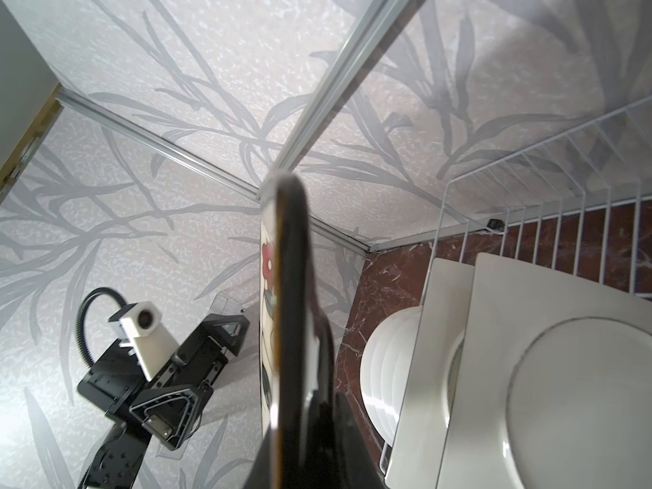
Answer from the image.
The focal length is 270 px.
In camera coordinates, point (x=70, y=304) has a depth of 63.8 cm.
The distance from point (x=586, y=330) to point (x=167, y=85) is 70.8 cm.
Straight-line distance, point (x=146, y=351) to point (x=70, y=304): 53.2 cm.
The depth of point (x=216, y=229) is 80.2 cm.
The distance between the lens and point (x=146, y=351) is 31.1 cm.
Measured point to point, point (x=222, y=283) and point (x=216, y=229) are 15.0 cm apart.
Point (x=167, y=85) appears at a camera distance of 53.7 cm.
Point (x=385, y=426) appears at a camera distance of 36.3 cm.
